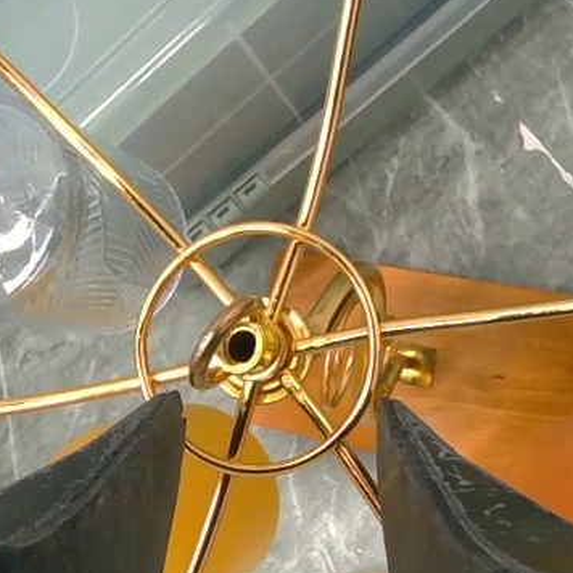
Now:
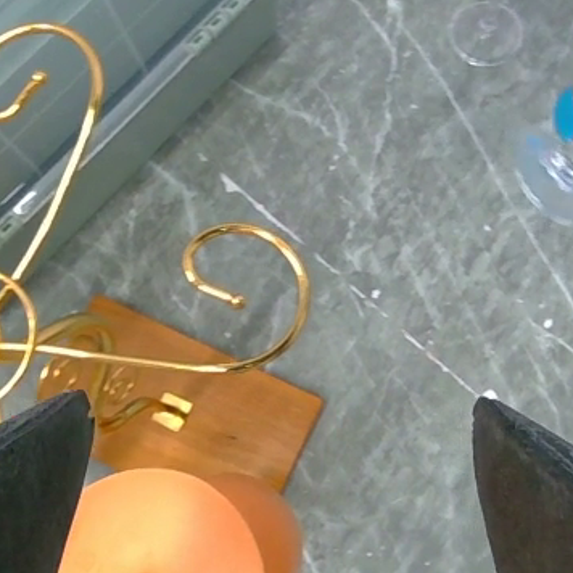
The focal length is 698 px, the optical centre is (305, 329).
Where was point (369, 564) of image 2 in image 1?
out of view
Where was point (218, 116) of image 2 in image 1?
[526, 39]
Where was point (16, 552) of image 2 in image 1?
on the gripper
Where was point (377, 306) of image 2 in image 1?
out of view
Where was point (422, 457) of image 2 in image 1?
out of view
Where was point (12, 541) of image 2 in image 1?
on the gripper
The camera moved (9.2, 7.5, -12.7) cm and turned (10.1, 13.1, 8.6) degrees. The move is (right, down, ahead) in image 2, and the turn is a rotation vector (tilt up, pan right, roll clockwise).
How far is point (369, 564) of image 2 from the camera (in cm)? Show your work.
In image 1: out of view, so can't triangulate
Estimated depth ≈ 53.4 cm
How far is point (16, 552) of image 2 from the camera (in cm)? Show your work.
In image 1: it moves with the camera, so can't triangulate
Estimated depth ≈ 11.2 cm
